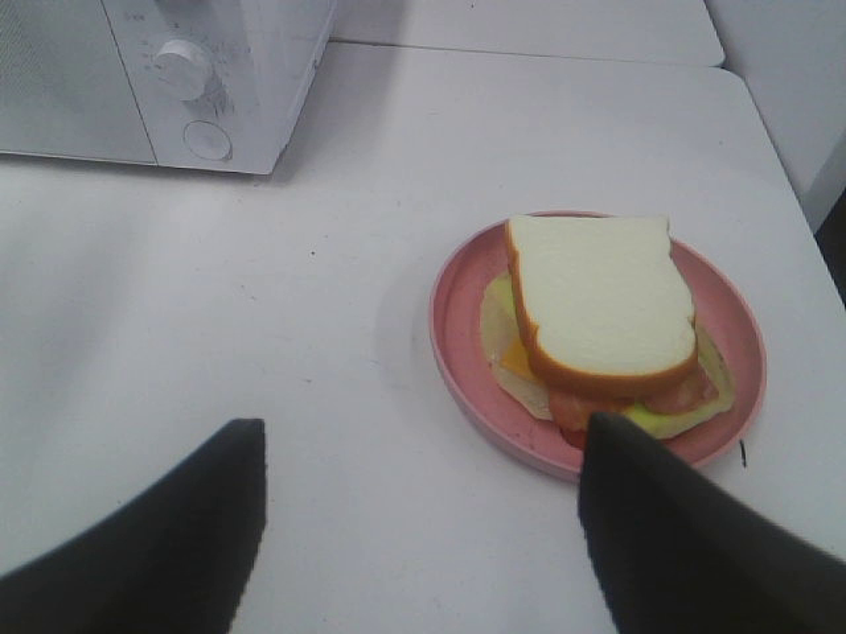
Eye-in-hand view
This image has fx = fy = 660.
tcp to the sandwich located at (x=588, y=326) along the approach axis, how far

Approximately 25.0 cm.

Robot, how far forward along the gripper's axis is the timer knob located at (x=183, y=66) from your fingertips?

Approximately 36.3 cm.

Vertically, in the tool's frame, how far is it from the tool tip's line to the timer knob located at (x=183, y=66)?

Up: 5.5 cm.

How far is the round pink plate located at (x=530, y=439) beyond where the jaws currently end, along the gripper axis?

Approximately 23.1 cm.

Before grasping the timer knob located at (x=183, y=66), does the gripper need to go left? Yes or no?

Yes.

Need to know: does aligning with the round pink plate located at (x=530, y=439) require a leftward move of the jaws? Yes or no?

No.

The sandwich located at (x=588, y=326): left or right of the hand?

Right.

